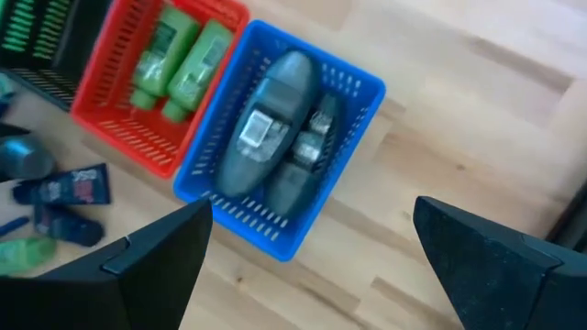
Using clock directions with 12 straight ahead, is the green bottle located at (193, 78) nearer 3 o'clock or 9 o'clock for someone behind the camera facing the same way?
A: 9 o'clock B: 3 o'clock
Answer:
A: 9 o'clock
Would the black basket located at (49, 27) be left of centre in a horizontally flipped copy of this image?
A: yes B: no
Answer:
B: no
